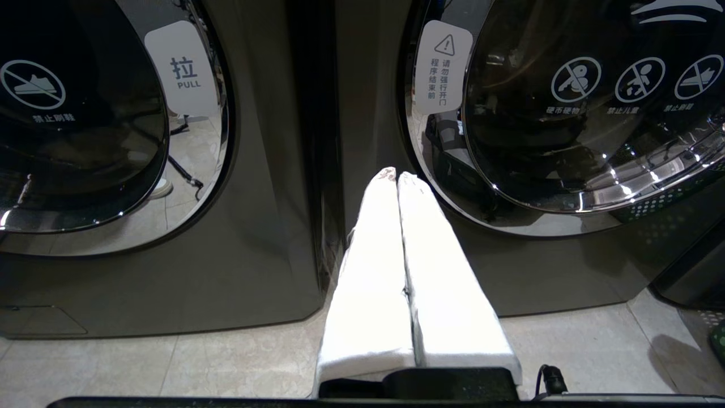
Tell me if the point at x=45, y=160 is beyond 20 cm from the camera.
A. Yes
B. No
A.
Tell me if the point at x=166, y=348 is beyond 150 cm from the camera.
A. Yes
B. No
B.
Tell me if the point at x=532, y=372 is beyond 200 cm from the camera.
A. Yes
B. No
B.
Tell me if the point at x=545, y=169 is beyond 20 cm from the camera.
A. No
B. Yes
B.
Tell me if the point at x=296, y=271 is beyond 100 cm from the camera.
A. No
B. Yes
A.
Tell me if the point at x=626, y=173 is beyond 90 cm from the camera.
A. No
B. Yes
A.
